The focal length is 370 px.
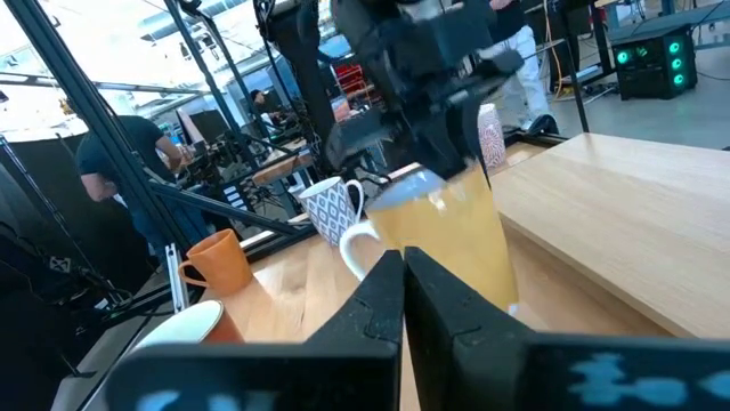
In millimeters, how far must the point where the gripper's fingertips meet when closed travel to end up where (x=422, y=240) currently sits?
158

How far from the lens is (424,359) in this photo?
82mm

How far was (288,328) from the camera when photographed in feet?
1.585

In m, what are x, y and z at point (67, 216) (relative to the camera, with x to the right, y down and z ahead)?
(-2.569, 0.078, 3.170)

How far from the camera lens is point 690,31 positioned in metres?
2.967

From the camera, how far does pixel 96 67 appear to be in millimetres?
4219

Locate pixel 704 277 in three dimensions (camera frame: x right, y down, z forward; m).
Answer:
(0.216, 0.045, 0.237)

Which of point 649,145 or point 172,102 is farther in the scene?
point 172,102

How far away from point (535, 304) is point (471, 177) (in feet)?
0.490

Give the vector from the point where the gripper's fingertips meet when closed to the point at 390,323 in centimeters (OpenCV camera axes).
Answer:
(-0.6, 0.2, -4.5)

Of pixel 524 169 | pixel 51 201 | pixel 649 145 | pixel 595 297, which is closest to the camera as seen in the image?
pixel 595 297

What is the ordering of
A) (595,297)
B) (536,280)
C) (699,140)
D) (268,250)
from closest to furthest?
(595,297) → (536,280) → (268,250) → (699,140)

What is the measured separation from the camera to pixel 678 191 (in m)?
0.326

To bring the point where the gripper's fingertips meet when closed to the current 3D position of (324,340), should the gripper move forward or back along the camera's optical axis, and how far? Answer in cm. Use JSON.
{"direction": "back", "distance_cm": 5.1}

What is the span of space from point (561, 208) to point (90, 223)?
3990 mm

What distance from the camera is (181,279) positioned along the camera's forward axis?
0.707m

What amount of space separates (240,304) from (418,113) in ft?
1.566

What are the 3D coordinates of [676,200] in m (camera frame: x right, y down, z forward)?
(0.265, -0.006, 0.315)

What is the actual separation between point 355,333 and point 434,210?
20.7cm

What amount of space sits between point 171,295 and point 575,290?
758 mm

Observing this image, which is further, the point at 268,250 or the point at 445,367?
the point at 268,250

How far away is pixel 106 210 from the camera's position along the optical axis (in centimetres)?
353.2

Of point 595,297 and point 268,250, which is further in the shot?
point 268,250

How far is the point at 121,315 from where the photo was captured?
0.801 m

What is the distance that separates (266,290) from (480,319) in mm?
602

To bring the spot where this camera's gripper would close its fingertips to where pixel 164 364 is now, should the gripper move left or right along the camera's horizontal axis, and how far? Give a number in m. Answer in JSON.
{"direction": "left", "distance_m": 0.030}

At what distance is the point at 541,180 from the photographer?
46.0 cm
